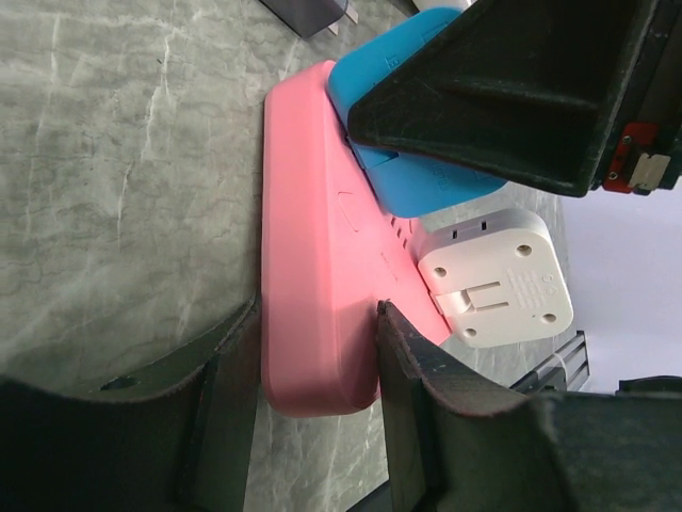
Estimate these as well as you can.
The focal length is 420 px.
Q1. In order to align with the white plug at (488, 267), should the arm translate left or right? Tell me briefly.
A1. From what I can see, right.

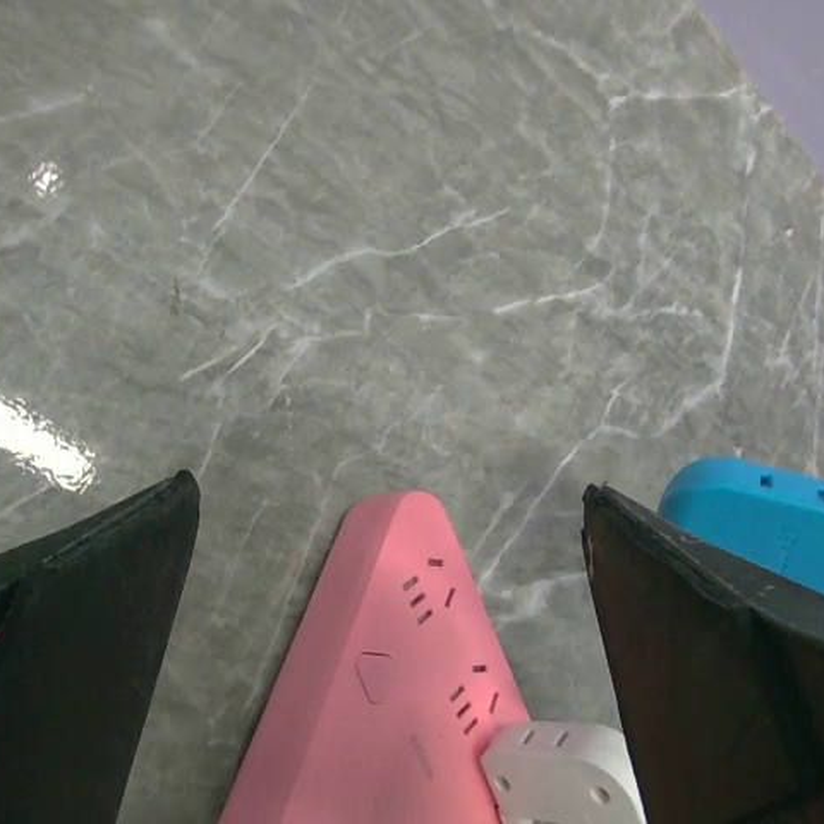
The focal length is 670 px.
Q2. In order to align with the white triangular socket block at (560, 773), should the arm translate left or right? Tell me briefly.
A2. From what I can see, right.

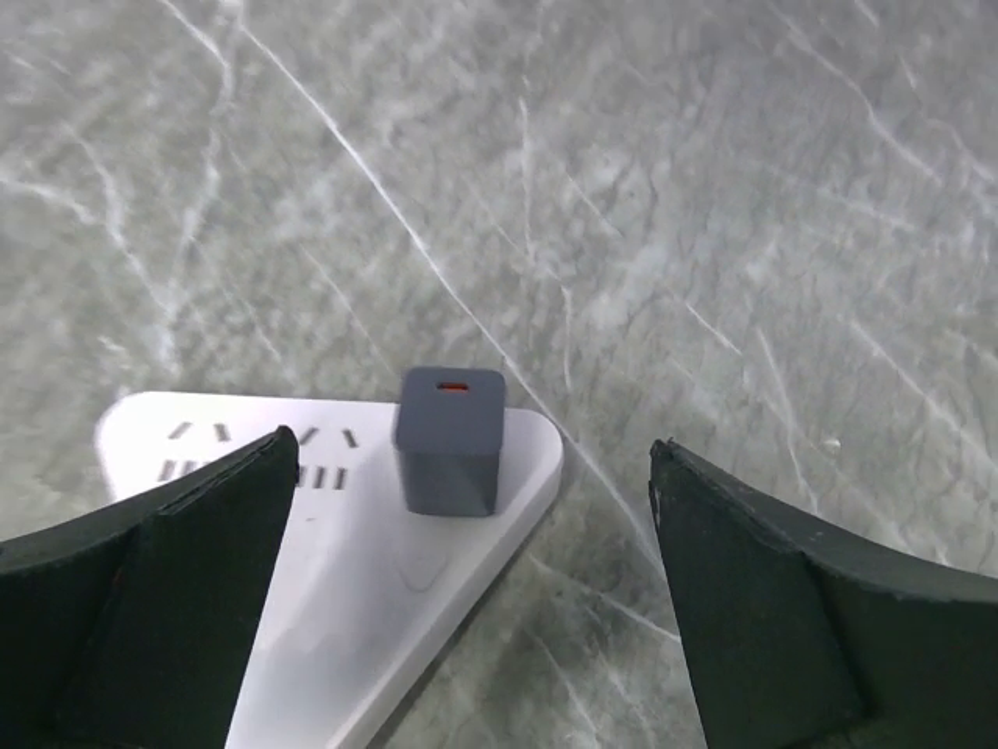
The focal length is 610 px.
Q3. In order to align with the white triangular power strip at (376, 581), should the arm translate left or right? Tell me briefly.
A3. From what I can see, left.

